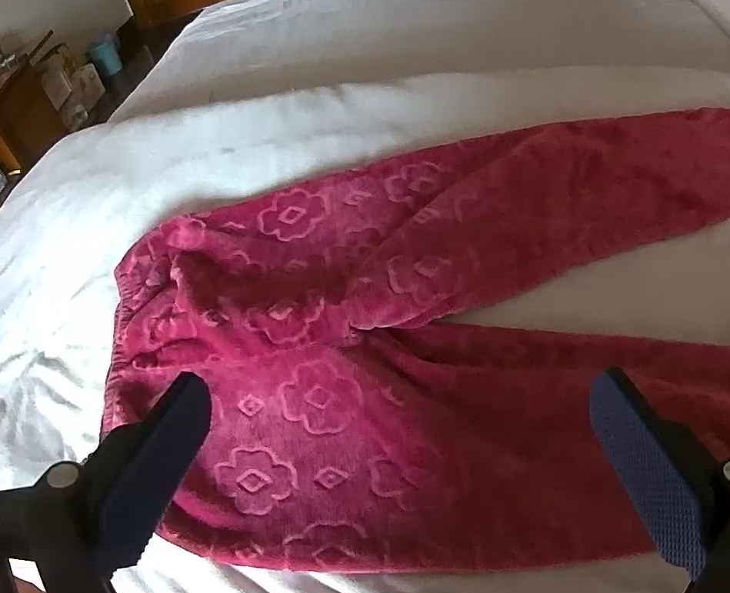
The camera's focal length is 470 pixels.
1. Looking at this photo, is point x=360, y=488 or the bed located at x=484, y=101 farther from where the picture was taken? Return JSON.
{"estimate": "bed located at x=484, y=101"}
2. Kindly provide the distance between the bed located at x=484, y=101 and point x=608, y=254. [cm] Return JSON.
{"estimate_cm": 29.1}
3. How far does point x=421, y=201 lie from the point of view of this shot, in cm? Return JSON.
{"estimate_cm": 53.4}
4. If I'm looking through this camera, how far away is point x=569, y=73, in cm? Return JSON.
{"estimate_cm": 60.9}
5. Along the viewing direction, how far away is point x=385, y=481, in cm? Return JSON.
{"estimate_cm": 39.7}
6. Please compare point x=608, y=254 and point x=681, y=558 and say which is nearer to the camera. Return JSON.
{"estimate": "point x=681, y=558"}
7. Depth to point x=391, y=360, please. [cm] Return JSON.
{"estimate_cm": 44.3}
